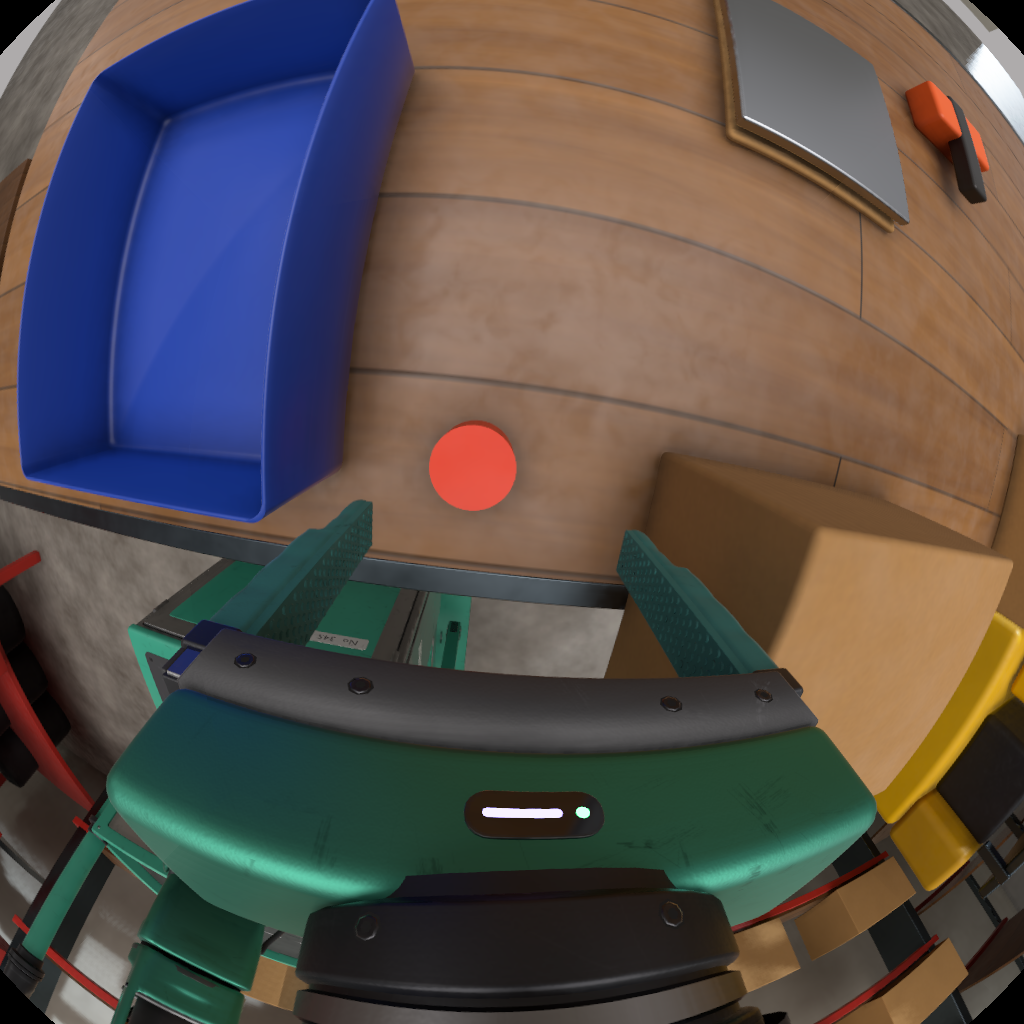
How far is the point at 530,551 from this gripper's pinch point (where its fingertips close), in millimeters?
118

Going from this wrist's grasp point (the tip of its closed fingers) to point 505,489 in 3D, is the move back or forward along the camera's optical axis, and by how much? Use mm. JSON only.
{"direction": "forward", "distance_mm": 60}

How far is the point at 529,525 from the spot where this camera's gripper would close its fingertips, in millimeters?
110

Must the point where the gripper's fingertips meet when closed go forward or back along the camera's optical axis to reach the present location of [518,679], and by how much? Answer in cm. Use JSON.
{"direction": "back", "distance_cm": 13.3}

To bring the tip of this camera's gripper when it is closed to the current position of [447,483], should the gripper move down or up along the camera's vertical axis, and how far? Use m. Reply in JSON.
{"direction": "up", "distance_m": 0.031}

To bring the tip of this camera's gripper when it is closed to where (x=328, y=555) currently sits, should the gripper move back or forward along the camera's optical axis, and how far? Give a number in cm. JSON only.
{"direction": "back", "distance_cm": 6.7}

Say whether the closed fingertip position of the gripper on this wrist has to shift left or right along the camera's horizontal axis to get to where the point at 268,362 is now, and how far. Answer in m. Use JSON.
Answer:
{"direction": "left", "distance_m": 0.106}

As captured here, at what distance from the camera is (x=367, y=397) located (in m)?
0.282

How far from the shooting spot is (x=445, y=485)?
26.5 cm

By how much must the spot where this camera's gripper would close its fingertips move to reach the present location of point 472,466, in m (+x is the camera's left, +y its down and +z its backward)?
(0.018, -0.042, -0.054)

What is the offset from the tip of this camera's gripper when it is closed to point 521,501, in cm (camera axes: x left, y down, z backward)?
(-1.4, -2.1, -10.2)

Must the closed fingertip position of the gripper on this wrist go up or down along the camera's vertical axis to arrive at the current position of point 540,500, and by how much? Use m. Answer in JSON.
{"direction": "up", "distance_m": 0.022}

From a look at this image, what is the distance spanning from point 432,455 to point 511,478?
5.3 cm

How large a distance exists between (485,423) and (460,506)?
5.9 cm

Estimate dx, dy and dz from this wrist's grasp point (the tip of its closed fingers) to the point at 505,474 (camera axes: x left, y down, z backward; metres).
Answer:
(-0.003, -0.037, -0.057)

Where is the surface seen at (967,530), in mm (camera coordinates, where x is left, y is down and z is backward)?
(-683, 28, -346)

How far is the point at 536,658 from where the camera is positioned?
1.307 meters

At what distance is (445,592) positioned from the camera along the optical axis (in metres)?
0.330

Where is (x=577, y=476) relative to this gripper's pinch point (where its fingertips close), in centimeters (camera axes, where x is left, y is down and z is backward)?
(-5.6, -4.0, -9.8)

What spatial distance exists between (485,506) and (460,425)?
0.056 metres
